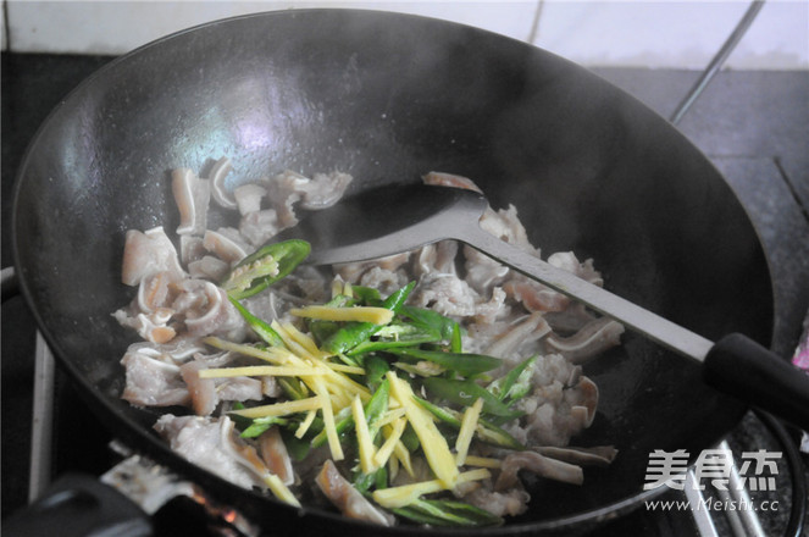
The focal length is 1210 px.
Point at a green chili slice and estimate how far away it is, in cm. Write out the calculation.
Position in the image: (452, 360)
Opposite edges: (387, 349), (498, 366)
Size in pixels = √((498 - 387)² + (366 - 349)²) = 112 px
Real size ≈ 4.9 cm
Depth = focal length × real size / size in pixels = 1210 × 4.9 / 112 = 52.9 cm
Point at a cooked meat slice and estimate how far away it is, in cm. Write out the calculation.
Position in the image: (208, 446)
Opposite edges: (160, 416), (264, 485)
Size in pixels = √((264 - 160)² + (485 - 416)²) = 125 px
Real size ≈ 5.1 cm
Depth = focal length × real size / size in pixels = 1210 × 5.1 / 125 = 49.4 cm
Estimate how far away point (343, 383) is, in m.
0.53
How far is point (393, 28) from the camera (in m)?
0.62
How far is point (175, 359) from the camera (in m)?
0.54
